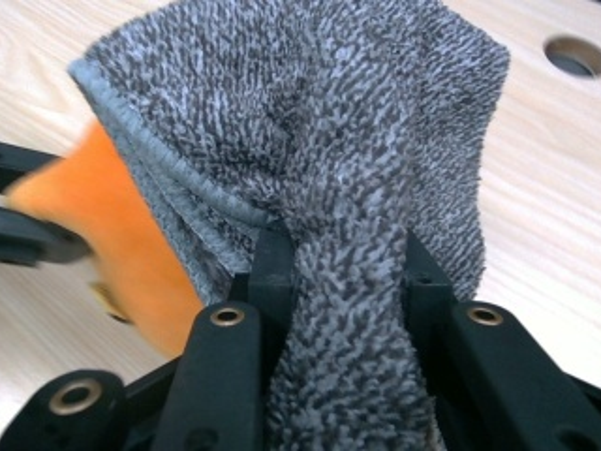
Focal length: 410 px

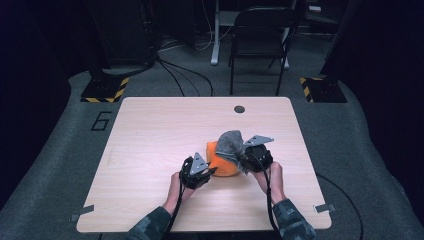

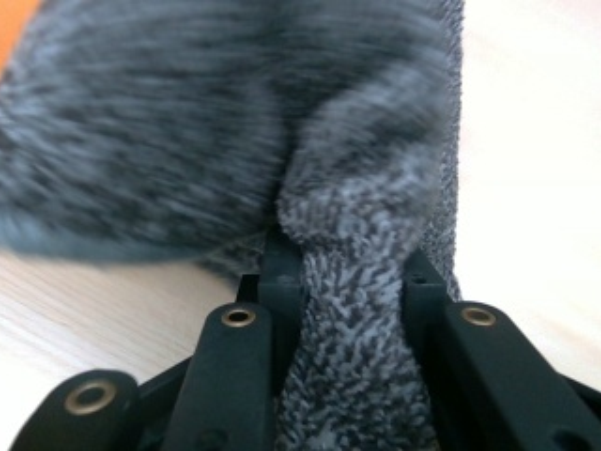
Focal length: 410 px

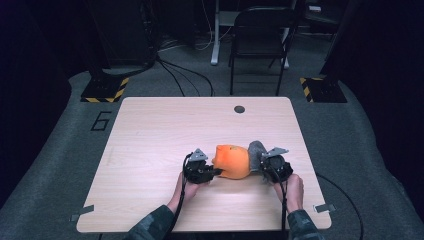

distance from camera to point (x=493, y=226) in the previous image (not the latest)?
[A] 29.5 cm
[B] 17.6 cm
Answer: [B] 17.6 cm
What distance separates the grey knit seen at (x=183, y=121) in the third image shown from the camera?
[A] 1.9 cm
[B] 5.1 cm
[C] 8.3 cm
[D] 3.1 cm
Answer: [C] 8.3 cm
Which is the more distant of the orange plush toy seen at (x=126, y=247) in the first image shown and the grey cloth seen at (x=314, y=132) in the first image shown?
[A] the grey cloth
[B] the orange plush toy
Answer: [B] the orange plush toy
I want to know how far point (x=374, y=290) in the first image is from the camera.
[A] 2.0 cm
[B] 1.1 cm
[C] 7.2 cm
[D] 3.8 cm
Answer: [C] 7.2 cm
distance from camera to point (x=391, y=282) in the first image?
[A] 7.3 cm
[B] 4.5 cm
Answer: [A] 7.3 cm
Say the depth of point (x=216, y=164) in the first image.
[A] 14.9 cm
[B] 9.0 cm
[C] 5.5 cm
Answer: [B] 9.0 cm
